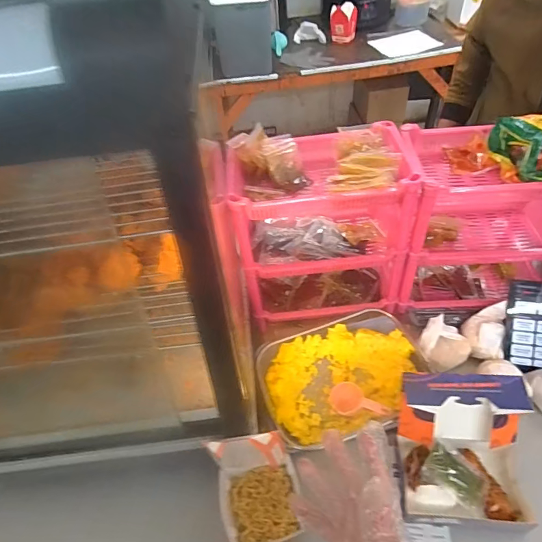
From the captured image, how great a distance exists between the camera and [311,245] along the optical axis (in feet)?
2.533

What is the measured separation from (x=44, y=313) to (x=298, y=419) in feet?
1.432

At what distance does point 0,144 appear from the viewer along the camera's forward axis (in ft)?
3.315

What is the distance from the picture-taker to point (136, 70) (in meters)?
0.329

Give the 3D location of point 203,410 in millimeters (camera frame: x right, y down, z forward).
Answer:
(-102, 213, 607)

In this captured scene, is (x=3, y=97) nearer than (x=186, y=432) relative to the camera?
No

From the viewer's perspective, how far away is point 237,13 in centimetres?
180.1

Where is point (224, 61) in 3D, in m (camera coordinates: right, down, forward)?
(-0.220, -0.984, 1.874)

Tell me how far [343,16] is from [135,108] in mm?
2101

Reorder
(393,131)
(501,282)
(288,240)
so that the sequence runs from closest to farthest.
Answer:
(393,131) < (288,240) < (501,282)

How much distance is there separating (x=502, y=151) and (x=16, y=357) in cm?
93.0

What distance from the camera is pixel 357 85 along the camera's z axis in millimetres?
2662

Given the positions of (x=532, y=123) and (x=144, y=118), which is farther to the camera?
(x=532, y=123)

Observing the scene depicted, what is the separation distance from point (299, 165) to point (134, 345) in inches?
16.77

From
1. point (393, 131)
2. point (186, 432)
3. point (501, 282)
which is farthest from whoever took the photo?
point (501, 282)

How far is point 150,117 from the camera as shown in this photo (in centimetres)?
34.7

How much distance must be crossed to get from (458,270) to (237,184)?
532 millimetres

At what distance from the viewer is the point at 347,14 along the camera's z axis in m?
2.026

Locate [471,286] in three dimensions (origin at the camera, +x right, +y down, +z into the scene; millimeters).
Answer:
(442, 34, 879)

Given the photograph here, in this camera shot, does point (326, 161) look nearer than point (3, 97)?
Yes

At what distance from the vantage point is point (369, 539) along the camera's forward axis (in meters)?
0.334

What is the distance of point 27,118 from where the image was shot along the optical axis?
104.3 centimetres

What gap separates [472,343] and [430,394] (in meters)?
0.213
